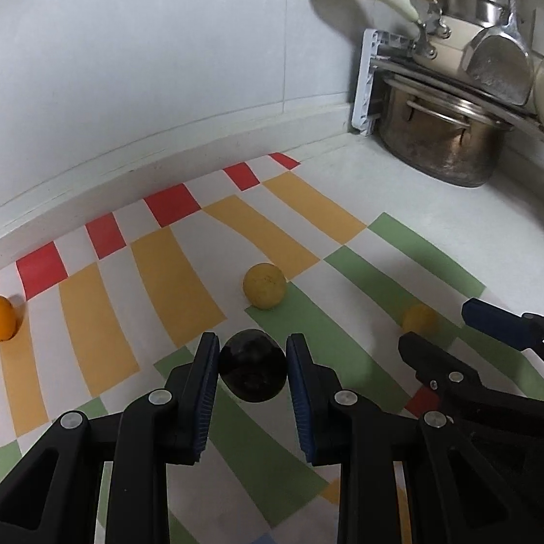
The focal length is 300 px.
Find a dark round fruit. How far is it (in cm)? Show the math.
Position in the image: (252, 366)
Endpoints: (227, 340), (279, 392)
Apparent size = √((279 - 227)² + (392 - 340)²) = 74 px
True size ≈ 2.9 cm
Distance = focal length · true size / apparent size = 300 · 2.9 / 74 = 11.8 cm
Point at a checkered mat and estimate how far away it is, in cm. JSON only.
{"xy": [100, 286], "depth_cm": 20.7}
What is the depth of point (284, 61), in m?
0.28
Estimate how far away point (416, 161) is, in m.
0.33
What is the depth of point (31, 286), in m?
0.20
